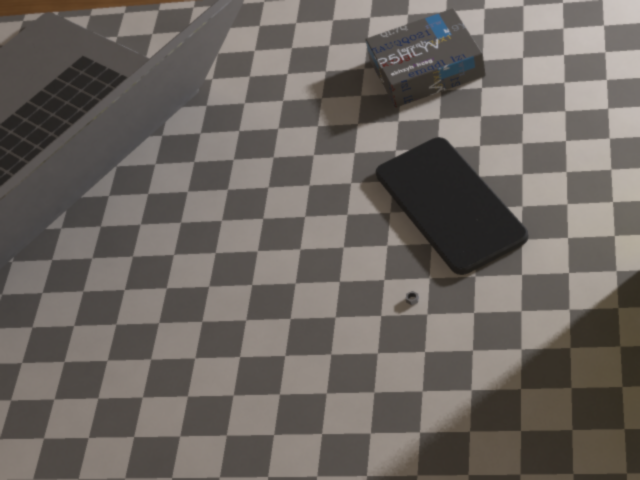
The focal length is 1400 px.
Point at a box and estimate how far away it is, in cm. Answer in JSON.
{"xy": [425, 57], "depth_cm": 126.6}
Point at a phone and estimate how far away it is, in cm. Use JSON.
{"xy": [451, 205], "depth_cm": 116.8}
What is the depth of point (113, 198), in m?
1.258
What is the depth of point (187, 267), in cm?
118.6
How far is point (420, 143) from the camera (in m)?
1.234
